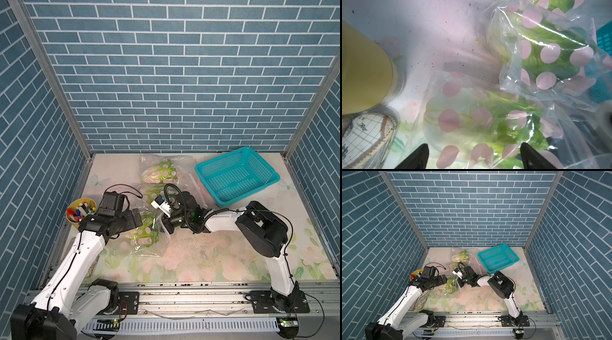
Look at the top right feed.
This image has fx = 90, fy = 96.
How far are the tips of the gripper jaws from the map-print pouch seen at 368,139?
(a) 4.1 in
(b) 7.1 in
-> (b)
